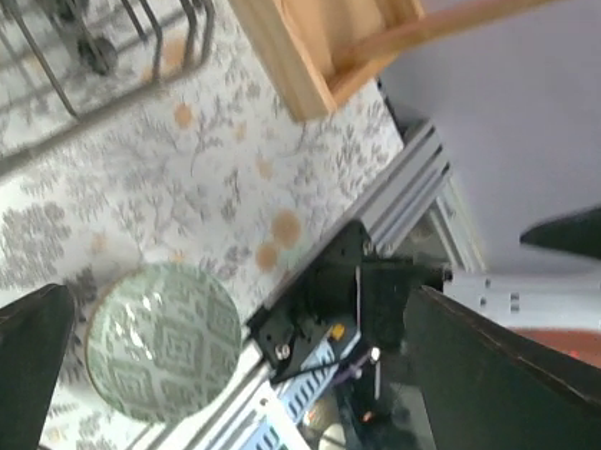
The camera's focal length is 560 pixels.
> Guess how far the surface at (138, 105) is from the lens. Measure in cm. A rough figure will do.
48 centimeters
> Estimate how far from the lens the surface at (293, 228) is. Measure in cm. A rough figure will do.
60 centimeters
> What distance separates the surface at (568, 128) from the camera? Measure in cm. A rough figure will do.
67 centimeters
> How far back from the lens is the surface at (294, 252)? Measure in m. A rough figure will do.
0.60 meters
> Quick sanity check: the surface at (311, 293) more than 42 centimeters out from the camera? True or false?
true
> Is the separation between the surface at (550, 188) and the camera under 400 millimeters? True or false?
false
